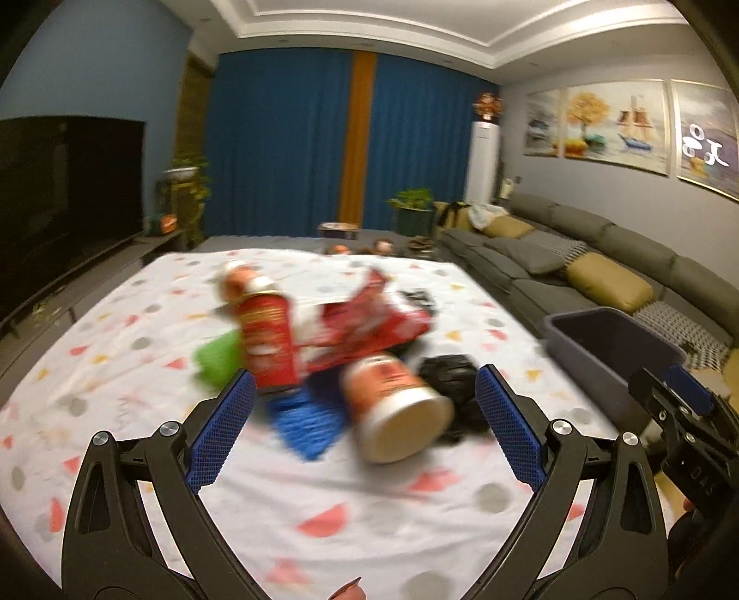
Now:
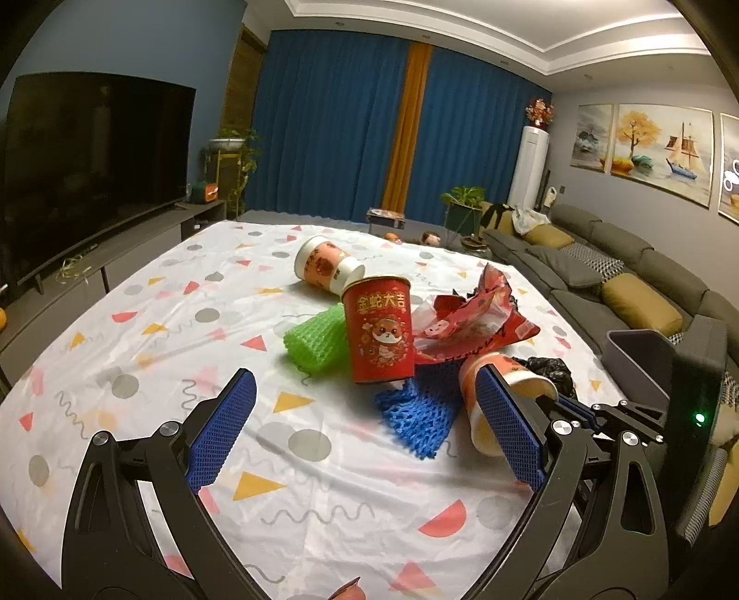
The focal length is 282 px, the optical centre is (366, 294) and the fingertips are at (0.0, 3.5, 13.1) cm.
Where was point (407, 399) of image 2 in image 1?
[295, 405]
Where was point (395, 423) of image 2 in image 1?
[284, 428]
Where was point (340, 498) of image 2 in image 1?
[228, 493]
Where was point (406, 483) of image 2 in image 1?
[288, 483]
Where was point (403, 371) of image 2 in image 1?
[284, 380]
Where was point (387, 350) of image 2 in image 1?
[264, 361]
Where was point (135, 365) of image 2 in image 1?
[85, 389]
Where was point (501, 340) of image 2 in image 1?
[380, 342]
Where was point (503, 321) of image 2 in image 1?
[379, 322]
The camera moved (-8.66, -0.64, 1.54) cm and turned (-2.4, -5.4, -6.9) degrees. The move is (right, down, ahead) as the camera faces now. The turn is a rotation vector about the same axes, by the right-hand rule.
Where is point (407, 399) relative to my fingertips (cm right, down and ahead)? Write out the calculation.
Match in image 1: (295, 405)
Lens distortion: too large to triangulate
Estimated depth ≈ 22.7 cm
Right of the camera ≈ 3.5 cm
Down from the camera ≈ 9.0 cm
From the fingertips = (right, down, depth) - fingertips = (3.5, 9.0, 22.7) - (0.0, 3.5, 13.1) = (3.5, 5.5, 9.6) cm
Would the fingertips close on that exact spot? no
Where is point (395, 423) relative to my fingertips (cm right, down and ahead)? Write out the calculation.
Match in image 1: (284, 428)
Lens distortion: too large to triangulate
Estimated depth ≈ 20.7 cm
Right of the camera ≈ 2.3 cm
Down from the camera ≈ 10.3 cm
From the fingertips = (right, down, depth) - fingertips = (2.3, 10.3, 20.7) - (0.0, 3.5, 13.1) = (2.3, 6.8, 7.6) cm
Would the fingertips close on that exact spot? no
